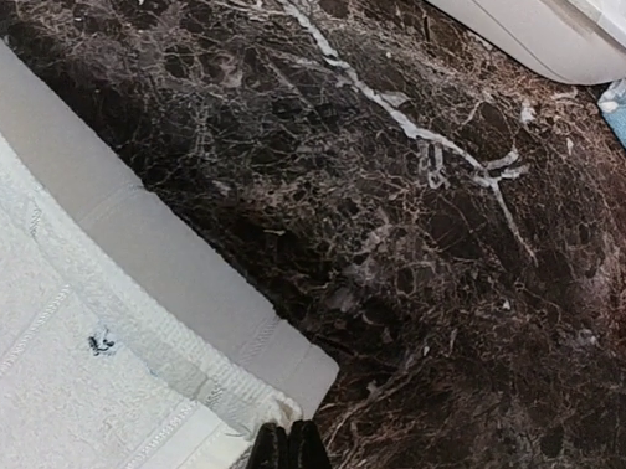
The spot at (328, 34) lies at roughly 19.3cm from the camera.
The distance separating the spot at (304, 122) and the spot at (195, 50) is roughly 6.4cm.
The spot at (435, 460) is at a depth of 16.8cm.
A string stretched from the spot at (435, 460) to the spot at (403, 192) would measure 12.2cm.
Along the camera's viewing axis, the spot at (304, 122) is 18.4cm out.
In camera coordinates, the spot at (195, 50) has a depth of 18.4cm.
